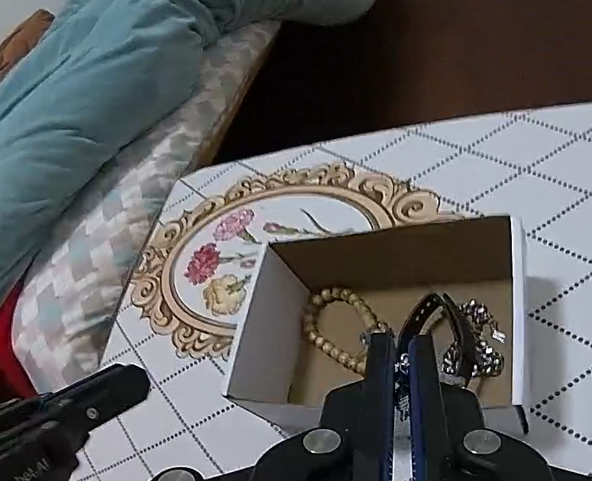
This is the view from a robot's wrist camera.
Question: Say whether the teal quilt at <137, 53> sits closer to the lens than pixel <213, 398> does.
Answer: no

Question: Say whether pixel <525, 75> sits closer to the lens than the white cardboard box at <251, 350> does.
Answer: no

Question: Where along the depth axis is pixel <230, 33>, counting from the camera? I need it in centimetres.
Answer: The camera is 84.2 centimetres from pixel <230, 33>.

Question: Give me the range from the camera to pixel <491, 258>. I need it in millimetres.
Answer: That's 292 millimetres.

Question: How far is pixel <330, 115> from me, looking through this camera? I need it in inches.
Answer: It's 50.8 inches away.

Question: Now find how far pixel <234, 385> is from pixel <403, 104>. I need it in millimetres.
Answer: ~1044 millimetres

